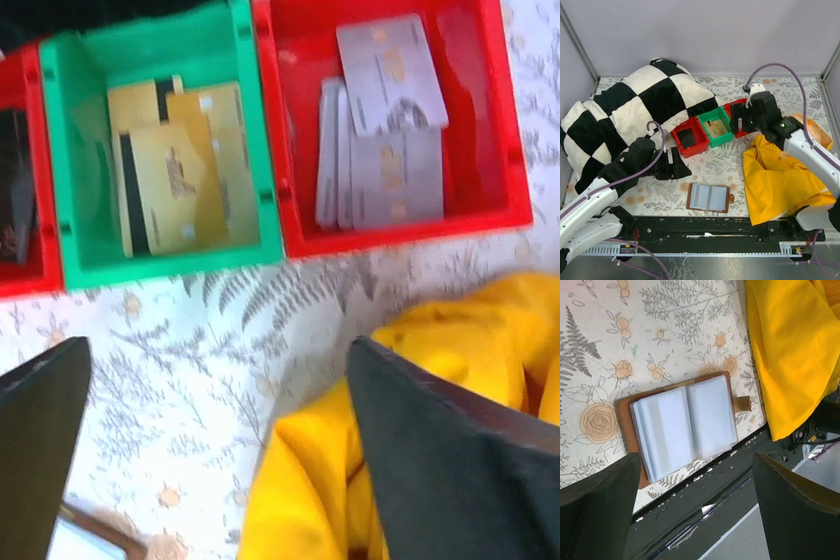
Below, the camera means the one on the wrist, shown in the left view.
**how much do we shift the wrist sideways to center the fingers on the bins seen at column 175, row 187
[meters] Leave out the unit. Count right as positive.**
-0.029

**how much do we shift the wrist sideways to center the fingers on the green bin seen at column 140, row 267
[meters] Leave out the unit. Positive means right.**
-0.042

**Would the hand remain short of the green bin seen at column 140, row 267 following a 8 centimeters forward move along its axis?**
yep

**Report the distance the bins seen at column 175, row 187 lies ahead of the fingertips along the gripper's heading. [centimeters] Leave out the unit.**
18.9

